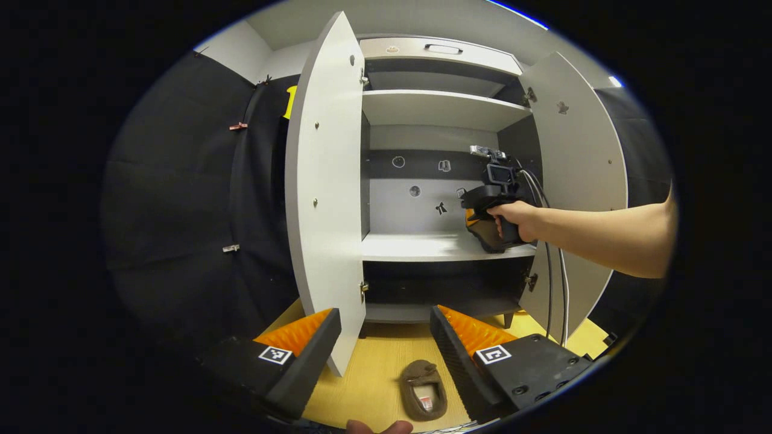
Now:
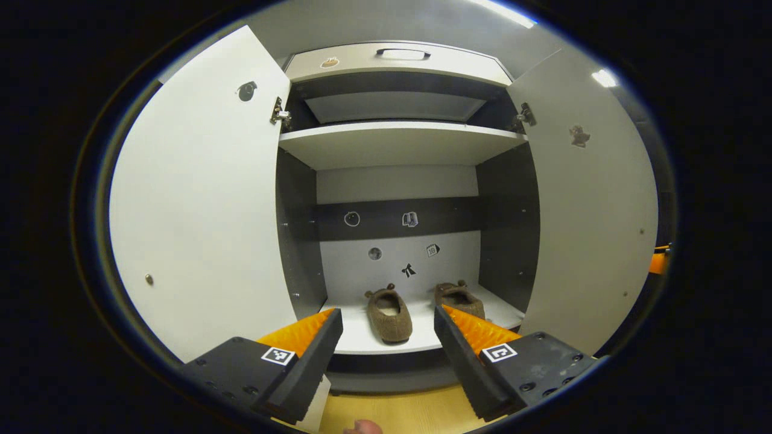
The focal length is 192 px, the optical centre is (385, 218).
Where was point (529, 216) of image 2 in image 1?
[534, 165]
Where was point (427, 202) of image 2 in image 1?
[459, 154]
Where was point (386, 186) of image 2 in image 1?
[427, 140]
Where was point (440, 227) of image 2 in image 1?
[467, 174]
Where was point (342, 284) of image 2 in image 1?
[385, 214]
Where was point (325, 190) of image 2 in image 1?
[377, 139]
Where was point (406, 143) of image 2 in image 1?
[446, 107]
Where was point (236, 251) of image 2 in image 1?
[345, 145]
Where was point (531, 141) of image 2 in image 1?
[534, 113]
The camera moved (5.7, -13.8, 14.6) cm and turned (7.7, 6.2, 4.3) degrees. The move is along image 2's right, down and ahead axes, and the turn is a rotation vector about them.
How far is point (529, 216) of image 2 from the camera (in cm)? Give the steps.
In image 1: (534, 165)
Lens distortion: too large to triangulate
Depth ≈ 32.8 cm
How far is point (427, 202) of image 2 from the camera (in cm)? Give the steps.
In image 1: (459, 154)
Lens distortion: too large to triangulate
Depth ≈ 55.2 cm
